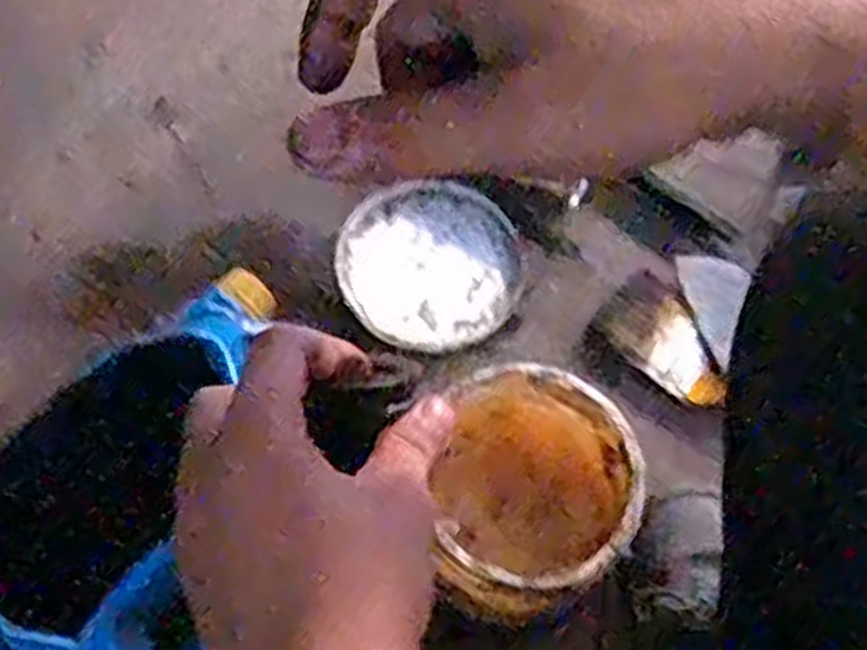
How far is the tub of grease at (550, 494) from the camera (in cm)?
73.5
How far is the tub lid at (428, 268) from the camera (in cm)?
85.8
